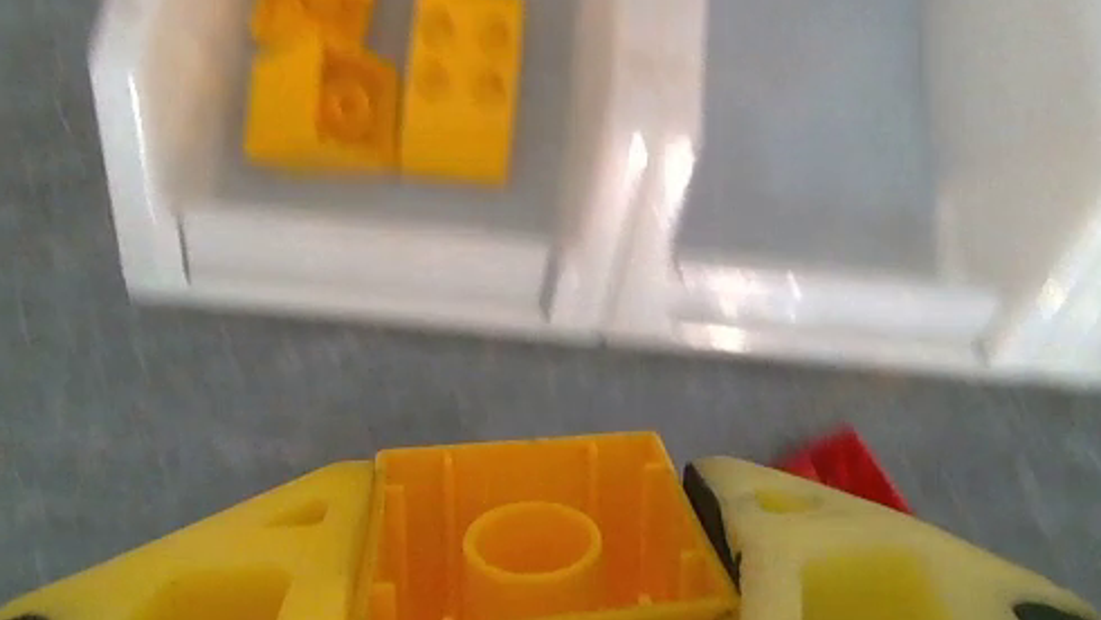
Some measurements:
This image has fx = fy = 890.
Q1. Is the yellow-orange lego at x=320, y=95 wider than what fits between fingers that open to 8 cm?
A1. no

Q2. relative to the yellow-orange lego at x=320, y=95, is the yellow-orange plastic brick at x=544, y=578 down or up in the photo
A2. down

Q3. Picture the camera frozen in place: which way must the yellow-orange lego at x=320, y=95 move to reach the horizontal centre of the image?
A3. right

